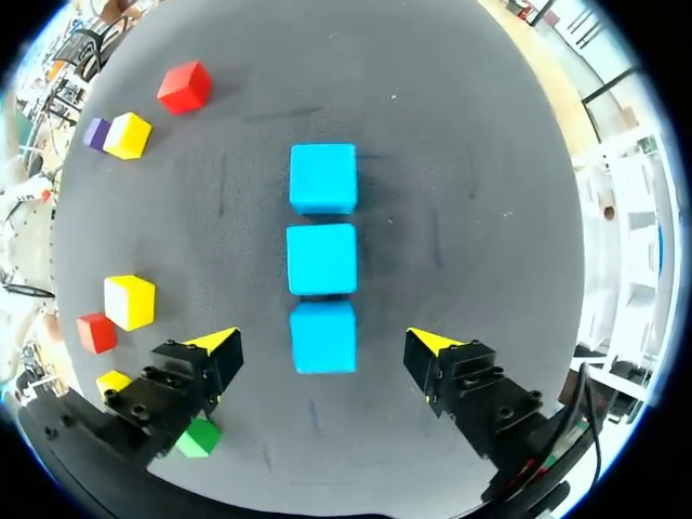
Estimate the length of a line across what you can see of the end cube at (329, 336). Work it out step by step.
True size: about 3.0 cm
Edges: (291, 338), (356, 335)
Apparent size = sqrt((356 - 291)^2 + (338 - 335)^2) = 65 px
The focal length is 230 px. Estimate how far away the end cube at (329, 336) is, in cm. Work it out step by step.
Depth = focal length * true size / apparent size = 230 * 3.0 / 65 = 10.6 cm
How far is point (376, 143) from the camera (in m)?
0.130
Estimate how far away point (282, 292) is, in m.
0.131
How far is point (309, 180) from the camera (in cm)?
10.1
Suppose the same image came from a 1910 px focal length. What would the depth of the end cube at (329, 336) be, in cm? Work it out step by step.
Depth = focal length * true size / apparent size = 1910 * 3.0 / 65 = 88.2 cm
